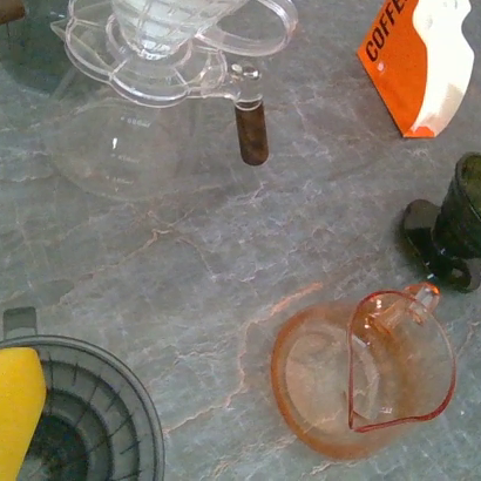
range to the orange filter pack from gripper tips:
0.442 m
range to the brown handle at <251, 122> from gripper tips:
0.251 m
